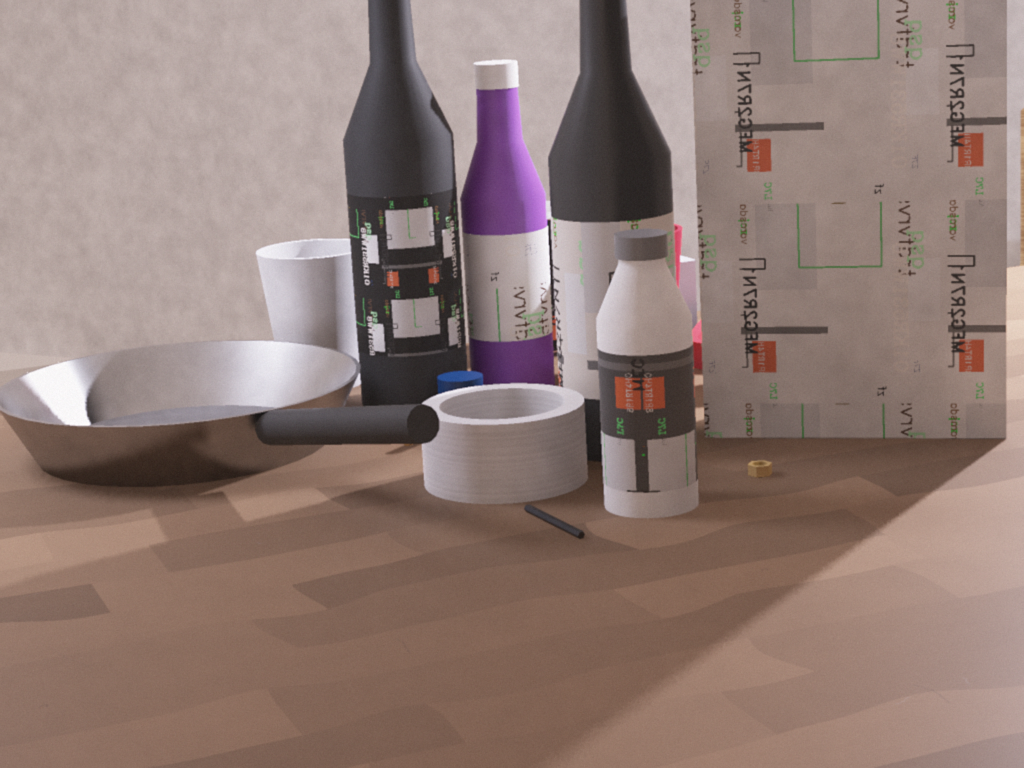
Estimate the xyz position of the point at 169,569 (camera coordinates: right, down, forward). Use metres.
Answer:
(-0.186, 0.101, 1.147)

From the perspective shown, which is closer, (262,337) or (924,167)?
(924,167)

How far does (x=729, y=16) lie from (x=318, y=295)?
0.383 m

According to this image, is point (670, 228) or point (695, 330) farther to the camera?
point (695, 330)

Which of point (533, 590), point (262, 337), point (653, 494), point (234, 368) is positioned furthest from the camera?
point (262, 337)

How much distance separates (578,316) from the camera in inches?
50.90

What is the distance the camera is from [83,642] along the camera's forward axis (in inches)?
40.99

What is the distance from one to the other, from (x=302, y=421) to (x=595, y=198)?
0.220 m

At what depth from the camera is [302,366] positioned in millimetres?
1472

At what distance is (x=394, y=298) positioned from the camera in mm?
1438

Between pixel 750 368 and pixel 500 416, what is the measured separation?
162 mm

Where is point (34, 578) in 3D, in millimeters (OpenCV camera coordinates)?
(-259, 105, 1144)

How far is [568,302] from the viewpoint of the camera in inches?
51.04

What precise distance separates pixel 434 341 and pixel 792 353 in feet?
0.856

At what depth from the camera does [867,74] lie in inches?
50.12

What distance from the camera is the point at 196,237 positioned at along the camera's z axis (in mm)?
5644

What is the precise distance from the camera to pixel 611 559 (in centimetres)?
112.2
